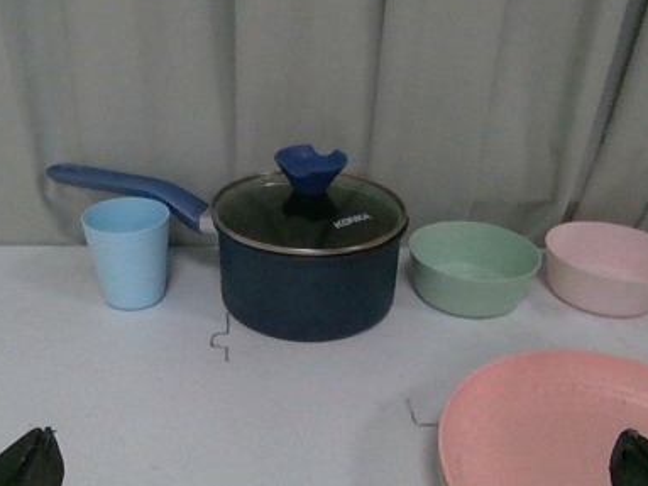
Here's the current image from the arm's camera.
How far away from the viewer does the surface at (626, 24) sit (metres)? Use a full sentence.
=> The surface at (626, 24) has a depth from the camera of 0.625 meters.
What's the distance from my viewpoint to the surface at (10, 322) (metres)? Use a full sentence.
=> Along the camera's viewing axis, the surface at (10, 322) is 0.569 meters out.
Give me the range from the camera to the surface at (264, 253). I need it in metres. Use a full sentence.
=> The depth of the surface at (264, 253) is 0.526 meters.
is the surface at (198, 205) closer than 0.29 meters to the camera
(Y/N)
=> N
